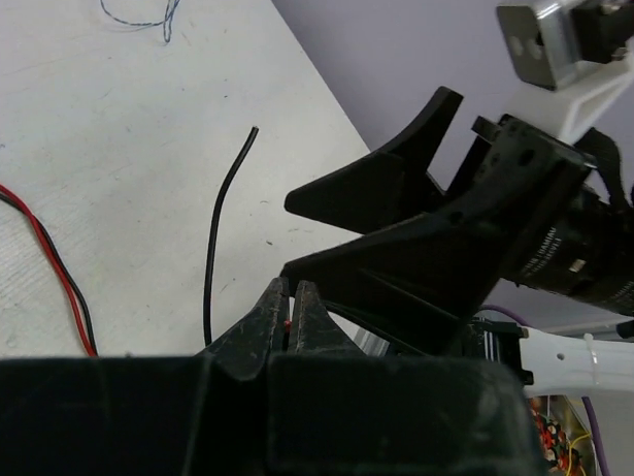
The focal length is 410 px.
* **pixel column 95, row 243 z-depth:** 298 millimetres
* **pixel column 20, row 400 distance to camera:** 32 millimetres
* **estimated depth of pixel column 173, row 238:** 345 millimetres
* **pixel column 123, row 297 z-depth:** 301 millimetres
